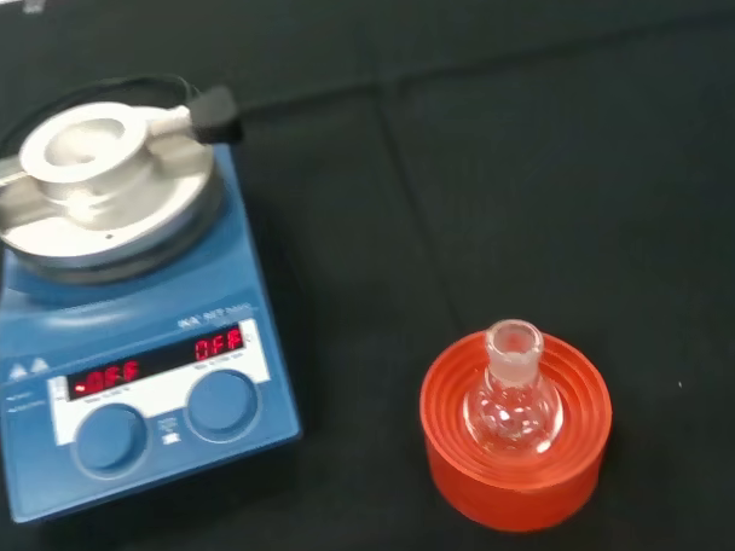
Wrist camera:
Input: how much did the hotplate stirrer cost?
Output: can't tell from a photo
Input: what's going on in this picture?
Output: a blue hotplate stirrer with a metal piece on top sits on a black surface, next to a small clear round-bottom flask resting in a red ring stand.
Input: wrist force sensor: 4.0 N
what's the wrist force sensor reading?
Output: it's reading 4.0 N.
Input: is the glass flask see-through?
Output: yes, it's clear
Input: Depth check: is the stand located at (515, 457) in front of the surface at (210, 67) from the camera's point of view?
Output: yes
